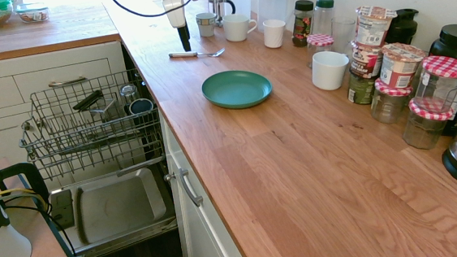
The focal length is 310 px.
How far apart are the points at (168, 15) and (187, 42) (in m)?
0.118
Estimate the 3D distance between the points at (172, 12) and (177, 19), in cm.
2.2
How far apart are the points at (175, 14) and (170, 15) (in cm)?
1.4
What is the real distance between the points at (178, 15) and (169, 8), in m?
0.027
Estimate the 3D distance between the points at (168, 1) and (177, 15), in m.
0.042
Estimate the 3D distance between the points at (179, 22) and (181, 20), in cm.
0.6
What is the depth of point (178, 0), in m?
0.807
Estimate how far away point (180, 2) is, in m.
0.809
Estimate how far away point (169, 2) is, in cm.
80.6
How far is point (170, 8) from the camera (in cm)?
81.0
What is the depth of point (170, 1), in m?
0.807
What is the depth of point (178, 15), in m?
0.822
